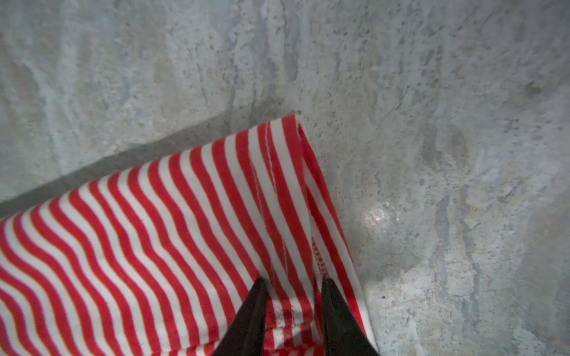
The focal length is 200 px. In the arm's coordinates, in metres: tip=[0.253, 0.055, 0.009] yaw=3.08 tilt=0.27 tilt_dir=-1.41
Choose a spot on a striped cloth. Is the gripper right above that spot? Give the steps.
Striped cloth: at (133, 263)
Spot straight below the gripper: (290, 289)
Gap right in the picture ≈ -0.075 m
Gap up in the picture ≈ 0.010 m
Picture right, in the arm's axes = (cos(yaw), sin(yaw)) = (cos(3.08), sin(3.08)) = (-0.998, 0.062)
Picture up, in the arm's axes = (-sin(yaw), cos(yaw)) = (-0.062, -0.998)
Move = gap right · picture right + gap up · picture up = -0.075 · (-0.998, 0.062) + 0.010 · (-0.062, -0.998) = (0.074, -0.015) m
Target = tip + move = (0.253, 0.055) + (0.074, -0.015) = (0.327, 0.040) m
Length of the move = √(0.074² + (-0.015)²) = 0.076 m
Lined up (within 0.02 m)? 0.076 ≥ 0.02, so no
